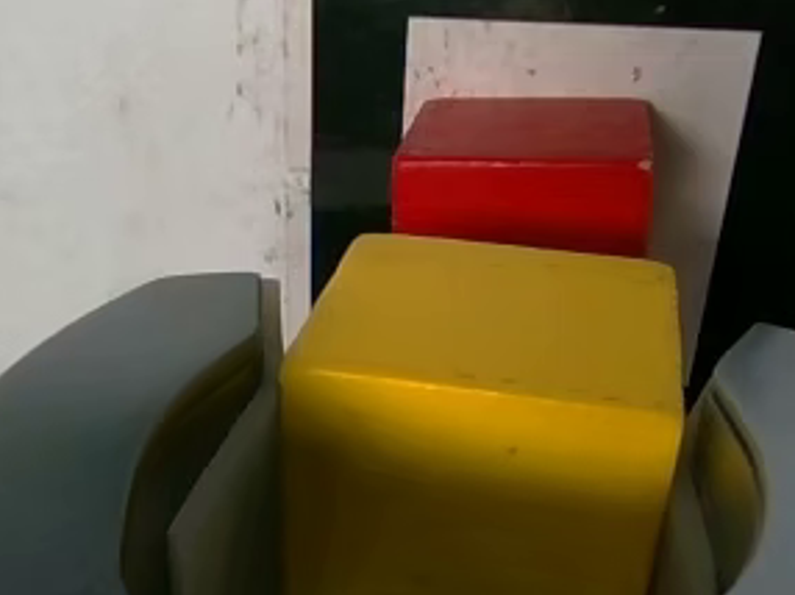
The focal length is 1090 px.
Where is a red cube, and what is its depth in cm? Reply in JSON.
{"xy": [490, 170], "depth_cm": 16.6}
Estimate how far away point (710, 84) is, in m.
0.193
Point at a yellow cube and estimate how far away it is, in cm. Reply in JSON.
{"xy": [485, 410], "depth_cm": 10.6}
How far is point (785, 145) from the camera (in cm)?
19.4
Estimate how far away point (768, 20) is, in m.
0.185
